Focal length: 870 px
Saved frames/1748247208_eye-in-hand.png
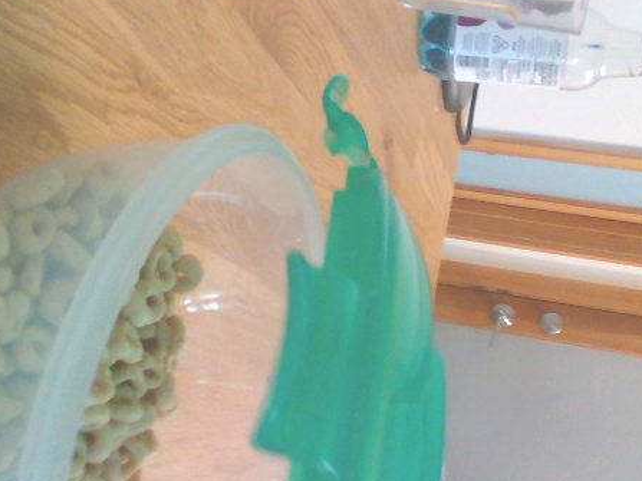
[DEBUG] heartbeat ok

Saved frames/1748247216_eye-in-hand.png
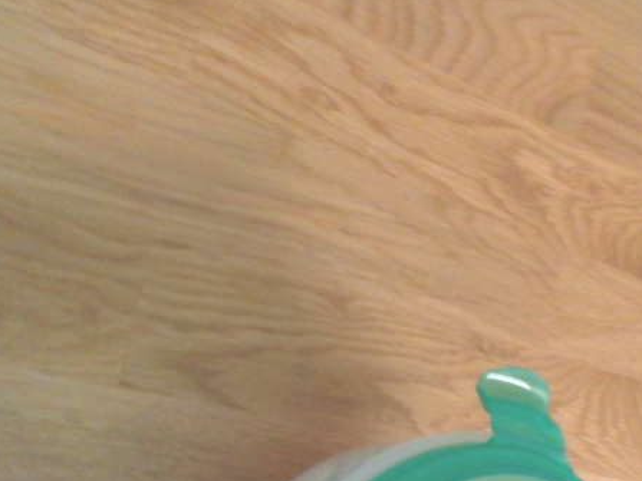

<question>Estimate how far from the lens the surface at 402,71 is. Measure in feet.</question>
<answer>about 1.2 ft</answer>
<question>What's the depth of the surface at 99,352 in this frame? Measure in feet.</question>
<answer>about 0.9 ft</answer>
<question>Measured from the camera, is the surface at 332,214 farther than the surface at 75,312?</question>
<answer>yes</answer>
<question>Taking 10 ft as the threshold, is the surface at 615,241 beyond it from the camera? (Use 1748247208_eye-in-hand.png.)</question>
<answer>no</answer>
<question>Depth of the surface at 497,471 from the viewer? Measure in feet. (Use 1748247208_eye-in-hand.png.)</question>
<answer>about 8.0 ft</answer>
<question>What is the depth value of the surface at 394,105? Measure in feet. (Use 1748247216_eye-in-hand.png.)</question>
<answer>about 1.1 ft</answer>
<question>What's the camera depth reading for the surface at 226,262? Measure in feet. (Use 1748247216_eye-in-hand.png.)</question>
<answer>about 1.0 ft</answer>
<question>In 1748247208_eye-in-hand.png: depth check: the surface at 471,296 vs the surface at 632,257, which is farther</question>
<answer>the surface at 471,296</answer>
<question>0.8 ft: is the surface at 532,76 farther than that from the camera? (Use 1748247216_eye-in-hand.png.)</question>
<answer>yes</answer>
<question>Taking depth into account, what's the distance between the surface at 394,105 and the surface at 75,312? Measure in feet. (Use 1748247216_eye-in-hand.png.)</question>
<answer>about 0.5 ft</answer>
